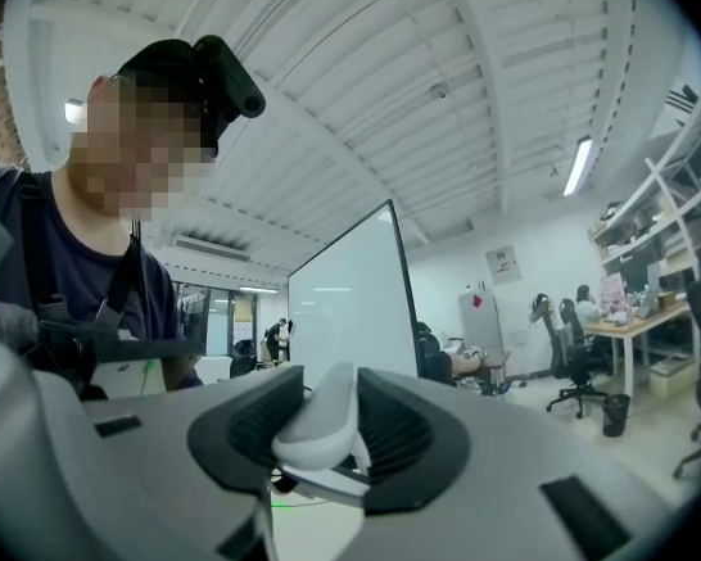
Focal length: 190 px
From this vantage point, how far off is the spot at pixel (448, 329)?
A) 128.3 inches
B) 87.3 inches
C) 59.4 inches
A
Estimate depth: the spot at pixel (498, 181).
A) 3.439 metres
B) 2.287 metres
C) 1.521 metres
B
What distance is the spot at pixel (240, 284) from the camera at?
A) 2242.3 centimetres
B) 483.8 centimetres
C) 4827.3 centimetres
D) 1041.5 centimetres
B
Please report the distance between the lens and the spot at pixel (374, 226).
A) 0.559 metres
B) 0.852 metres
B
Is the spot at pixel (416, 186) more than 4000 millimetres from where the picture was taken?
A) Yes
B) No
B
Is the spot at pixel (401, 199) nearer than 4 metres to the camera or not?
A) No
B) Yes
B
